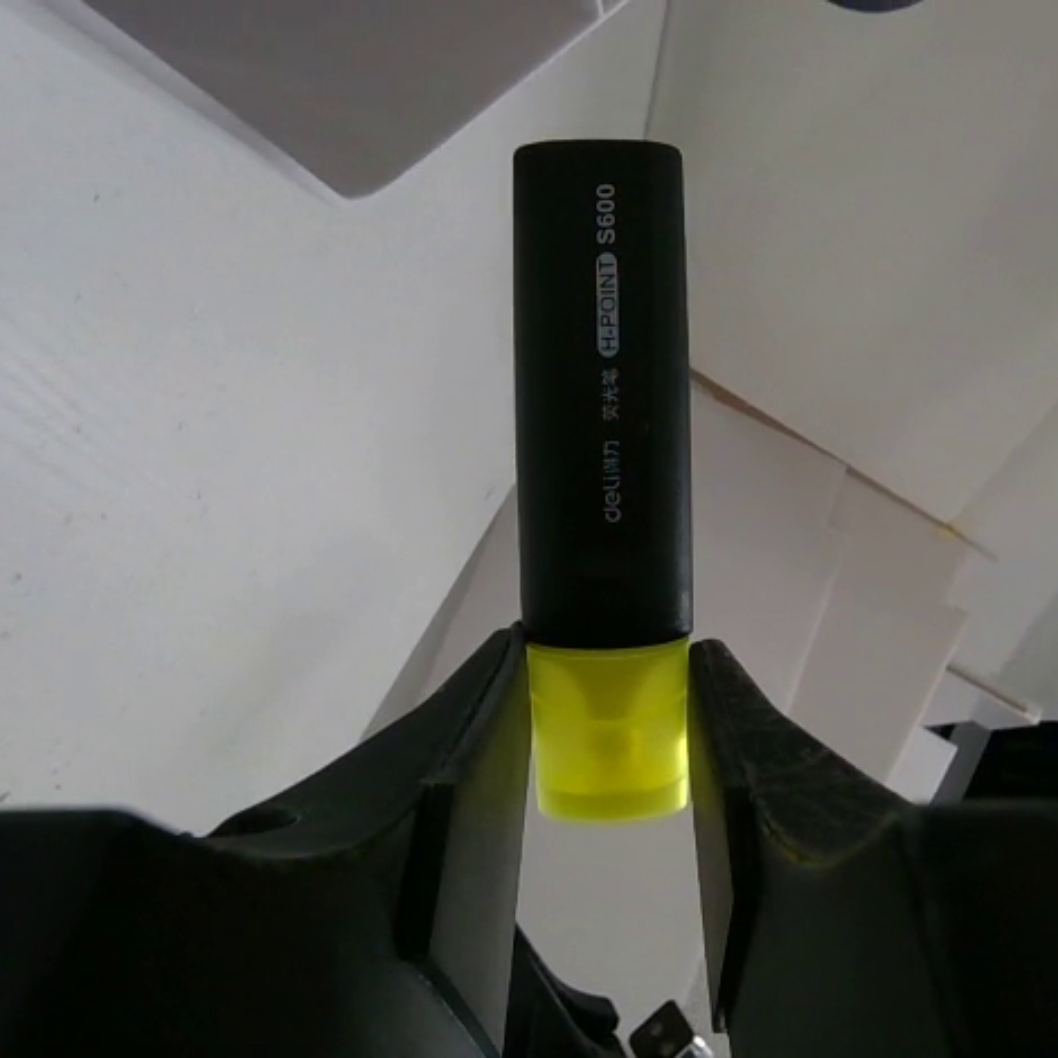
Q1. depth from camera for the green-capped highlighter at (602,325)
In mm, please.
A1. about 124 mm

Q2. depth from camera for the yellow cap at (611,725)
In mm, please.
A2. about 133 mm

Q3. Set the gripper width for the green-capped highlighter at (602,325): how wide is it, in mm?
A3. about 25 mm

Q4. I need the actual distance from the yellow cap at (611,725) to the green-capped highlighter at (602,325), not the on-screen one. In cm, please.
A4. about 5.9 cm

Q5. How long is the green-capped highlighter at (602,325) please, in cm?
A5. about 9.9 cm

